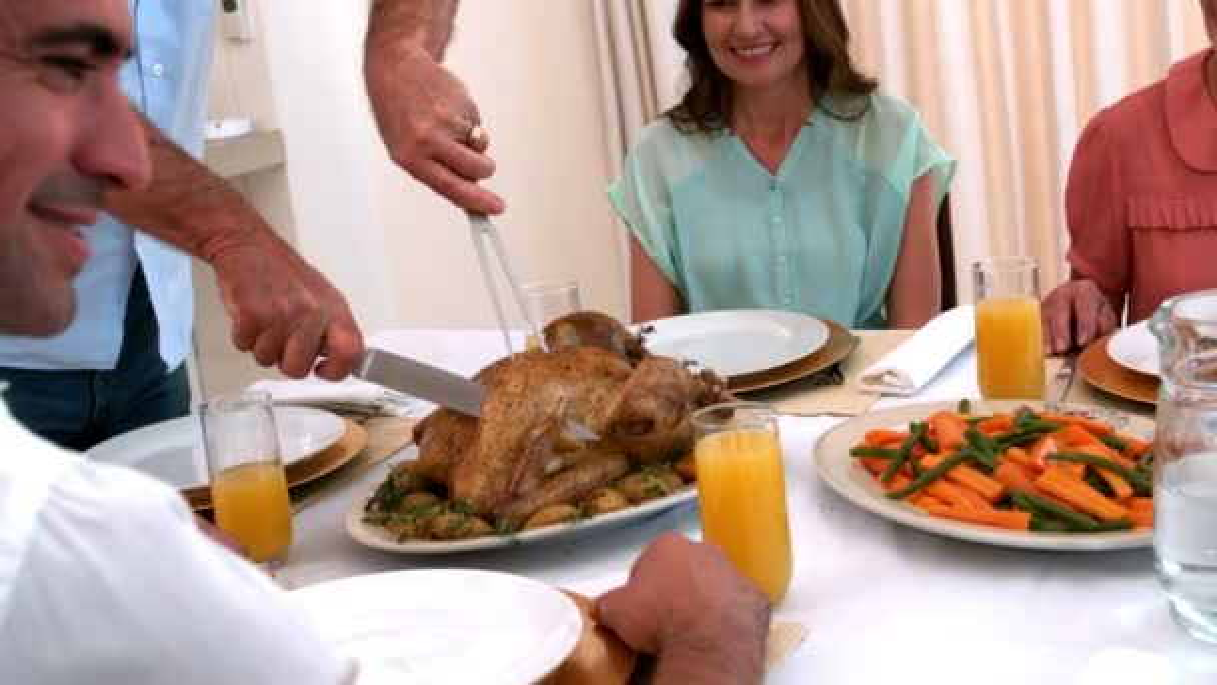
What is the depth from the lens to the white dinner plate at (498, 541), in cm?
123.7
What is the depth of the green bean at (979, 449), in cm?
122.4
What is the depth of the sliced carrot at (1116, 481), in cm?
113.7
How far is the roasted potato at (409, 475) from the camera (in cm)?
135.4
